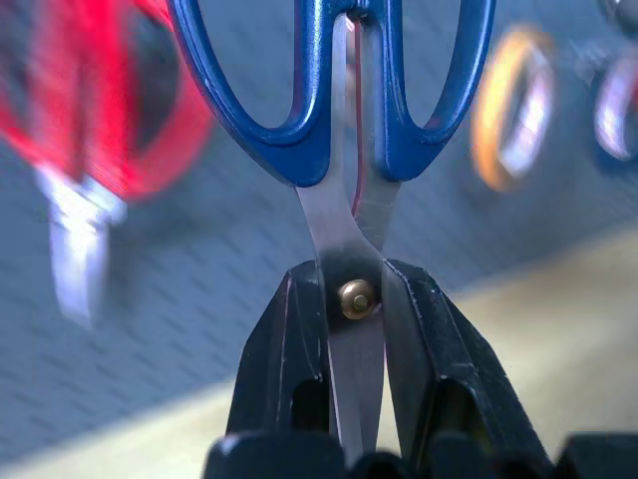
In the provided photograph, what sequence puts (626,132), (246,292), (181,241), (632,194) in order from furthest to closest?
(632,194)
(626,132)
(246,292)
(181,241)

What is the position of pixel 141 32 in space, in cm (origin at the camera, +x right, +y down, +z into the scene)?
(-8.8, -10.3, 19.1)

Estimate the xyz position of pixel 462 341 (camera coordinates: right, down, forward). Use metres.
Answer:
(0.026, 0.018, 0.070)

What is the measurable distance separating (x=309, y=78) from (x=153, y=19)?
15.4 cm

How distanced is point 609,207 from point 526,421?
0.53 metres

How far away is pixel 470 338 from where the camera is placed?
0.07 m

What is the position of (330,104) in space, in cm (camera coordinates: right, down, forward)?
(0.2, -3.0, 8.5)

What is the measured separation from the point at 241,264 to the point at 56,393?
156 mm

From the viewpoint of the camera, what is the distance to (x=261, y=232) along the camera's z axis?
0.910ft

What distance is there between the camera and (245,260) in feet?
0.93

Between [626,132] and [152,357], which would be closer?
[152,357]

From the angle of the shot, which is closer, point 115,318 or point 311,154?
point 311,154

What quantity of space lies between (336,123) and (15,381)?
0.942 feet

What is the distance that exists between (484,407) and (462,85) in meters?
0.08

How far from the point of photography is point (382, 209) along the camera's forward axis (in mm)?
97

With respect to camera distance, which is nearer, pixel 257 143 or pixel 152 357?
pixel 257 143

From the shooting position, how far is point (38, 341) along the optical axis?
24.6cm

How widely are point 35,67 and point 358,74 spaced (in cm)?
16.3

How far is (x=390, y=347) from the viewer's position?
0.09 m

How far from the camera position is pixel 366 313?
99 mm

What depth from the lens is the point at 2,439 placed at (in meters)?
0.27

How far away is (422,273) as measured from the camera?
90 millimetres

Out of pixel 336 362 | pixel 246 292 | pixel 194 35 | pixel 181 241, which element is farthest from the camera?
pixel 246 292
